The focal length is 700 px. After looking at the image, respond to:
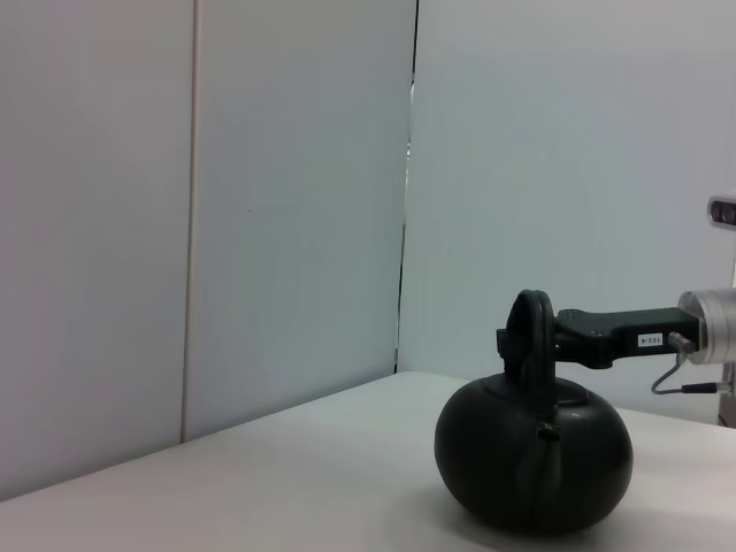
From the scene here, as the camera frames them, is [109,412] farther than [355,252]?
No

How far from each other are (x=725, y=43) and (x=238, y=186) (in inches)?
21.41

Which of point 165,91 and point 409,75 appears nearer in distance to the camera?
point 165,91

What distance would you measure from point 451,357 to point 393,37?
0.42 metres

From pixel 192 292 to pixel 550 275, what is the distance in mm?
454

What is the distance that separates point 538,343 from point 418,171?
530 millimetres

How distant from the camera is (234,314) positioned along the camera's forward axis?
0.67m

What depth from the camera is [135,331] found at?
57.5cm

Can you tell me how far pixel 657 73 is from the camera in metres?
0.80

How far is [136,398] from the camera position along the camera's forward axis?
0.58 meters

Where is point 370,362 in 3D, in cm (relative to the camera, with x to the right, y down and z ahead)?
(1.4, 10.9, 90.9)

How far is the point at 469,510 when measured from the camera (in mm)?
478

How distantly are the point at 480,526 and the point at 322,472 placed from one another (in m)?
0.14

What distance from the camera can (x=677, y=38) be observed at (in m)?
0.78

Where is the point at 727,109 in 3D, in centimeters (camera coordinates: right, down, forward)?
(39.6, -18.3, 76.3)

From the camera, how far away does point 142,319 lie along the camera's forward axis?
58.0 cm

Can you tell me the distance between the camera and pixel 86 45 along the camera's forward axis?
514 millimetres

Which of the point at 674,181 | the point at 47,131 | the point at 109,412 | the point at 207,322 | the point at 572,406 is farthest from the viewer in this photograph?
the point at 674,181

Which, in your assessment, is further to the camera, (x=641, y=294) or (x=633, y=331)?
(x=641, y=294)

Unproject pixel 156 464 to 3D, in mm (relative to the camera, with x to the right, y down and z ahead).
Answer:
(-164, 150, 571)

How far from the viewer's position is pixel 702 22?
0.77 m

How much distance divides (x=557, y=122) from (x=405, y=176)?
208mm

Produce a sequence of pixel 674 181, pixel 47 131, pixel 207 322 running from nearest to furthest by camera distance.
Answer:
pixel 47 131
pixel 207 322
pixel 674 181
